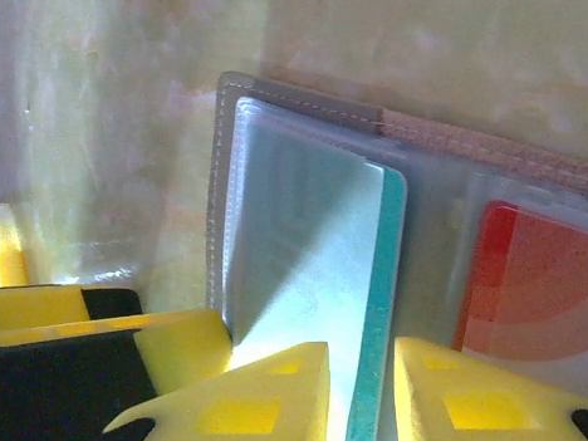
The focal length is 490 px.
Which way is the red credit card located at (552, 284) from the gripper, left or right?
Right
The distance from the gripper fingertips to the thin teal-edged credit card located at (373, 297) is what?
About 1.9 cm
